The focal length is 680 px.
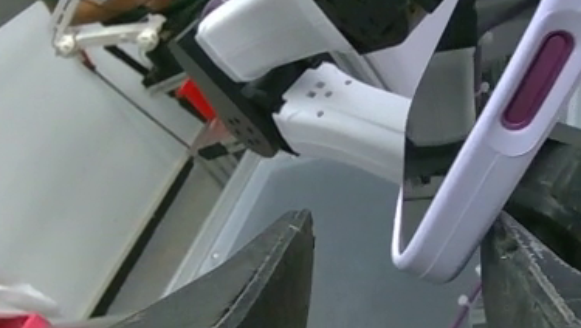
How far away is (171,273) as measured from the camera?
2.667 metres

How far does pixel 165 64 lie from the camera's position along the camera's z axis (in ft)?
5.317

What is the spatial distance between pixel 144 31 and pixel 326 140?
3.846 feet

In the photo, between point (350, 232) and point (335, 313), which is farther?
point (350, 232)

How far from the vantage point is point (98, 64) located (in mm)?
2931

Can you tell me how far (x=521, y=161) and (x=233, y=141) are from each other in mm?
1089

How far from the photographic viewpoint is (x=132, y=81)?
302.7cm

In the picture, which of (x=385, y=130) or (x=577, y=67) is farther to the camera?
(x=385, y=130)

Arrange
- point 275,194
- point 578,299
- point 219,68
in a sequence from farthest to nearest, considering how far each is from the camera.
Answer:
point 275,194 > point 219,68 > point 578,299

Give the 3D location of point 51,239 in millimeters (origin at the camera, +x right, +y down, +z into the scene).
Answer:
(-860, 273, 2647)

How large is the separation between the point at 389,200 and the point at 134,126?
2.434 m

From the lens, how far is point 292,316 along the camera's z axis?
11.3cm

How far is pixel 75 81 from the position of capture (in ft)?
9.338

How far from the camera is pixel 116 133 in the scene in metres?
2.943

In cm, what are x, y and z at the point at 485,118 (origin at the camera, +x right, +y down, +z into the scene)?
(3.3, -0.8, 11.0)

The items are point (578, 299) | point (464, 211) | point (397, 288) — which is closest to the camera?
point (578, 299)

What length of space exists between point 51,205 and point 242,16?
2393mm

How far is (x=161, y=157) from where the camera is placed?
10.138 ft

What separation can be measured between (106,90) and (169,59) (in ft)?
4.651

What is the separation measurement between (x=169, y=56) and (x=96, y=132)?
4.481ft

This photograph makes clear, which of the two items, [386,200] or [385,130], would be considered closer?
[385,130]

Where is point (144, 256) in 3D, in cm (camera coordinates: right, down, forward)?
(-58.4, 37.8, 291.6)

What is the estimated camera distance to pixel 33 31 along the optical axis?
9.044 ft
